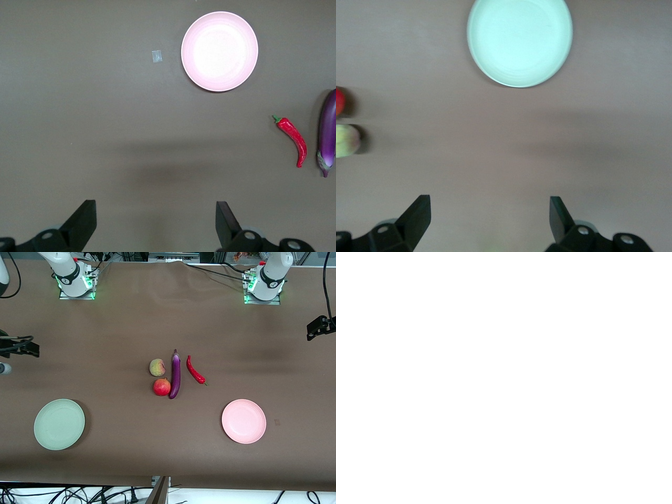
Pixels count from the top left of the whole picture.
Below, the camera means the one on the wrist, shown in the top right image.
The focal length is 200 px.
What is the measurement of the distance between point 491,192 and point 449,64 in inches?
14.13

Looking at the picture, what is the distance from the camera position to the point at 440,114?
0.517 meters

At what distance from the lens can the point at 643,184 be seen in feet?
1.875

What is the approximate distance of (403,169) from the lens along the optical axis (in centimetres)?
56.1

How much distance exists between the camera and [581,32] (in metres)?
0.463

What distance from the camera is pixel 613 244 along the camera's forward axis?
0.098 m

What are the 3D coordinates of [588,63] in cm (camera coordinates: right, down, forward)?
(19.8, -15.1, 48.2)

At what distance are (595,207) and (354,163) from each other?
2.281 feet

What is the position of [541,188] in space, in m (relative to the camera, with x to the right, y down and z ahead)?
(0.104, 0.174, 0.575)

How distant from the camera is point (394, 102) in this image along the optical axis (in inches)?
20.04

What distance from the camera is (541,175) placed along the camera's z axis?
1.852 ft

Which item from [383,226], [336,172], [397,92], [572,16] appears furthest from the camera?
[336,172]

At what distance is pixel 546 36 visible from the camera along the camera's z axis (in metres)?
0.464

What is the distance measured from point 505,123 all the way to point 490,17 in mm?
248

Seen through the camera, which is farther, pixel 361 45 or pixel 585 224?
pixel 585 224

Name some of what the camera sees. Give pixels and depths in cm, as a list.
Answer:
- green plate (520,41): 46.8 cm

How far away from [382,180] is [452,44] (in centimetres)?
42.2

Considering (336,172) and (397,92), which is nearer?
(397,92)
